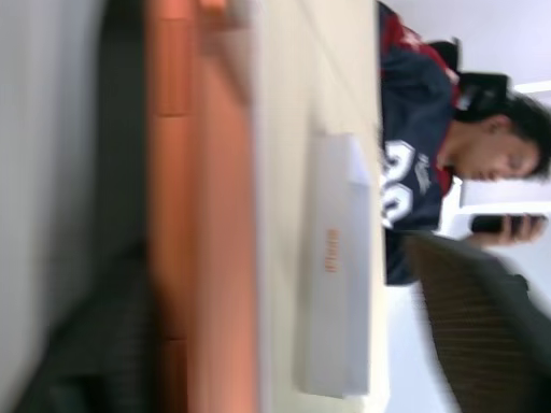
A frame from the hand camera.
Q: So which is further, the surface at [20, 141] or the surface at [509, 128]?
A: The surface at [509, 128]
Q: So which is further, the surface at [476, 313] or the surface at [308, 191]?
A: The surface at [308, 191]
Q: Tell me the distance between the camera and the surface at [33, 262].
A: About 8.5 centimetres
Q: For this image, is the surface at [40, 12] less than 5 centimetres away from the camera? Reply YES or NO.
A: NO
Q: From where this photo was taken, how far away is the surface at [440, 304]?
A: About 8.8 centimetres
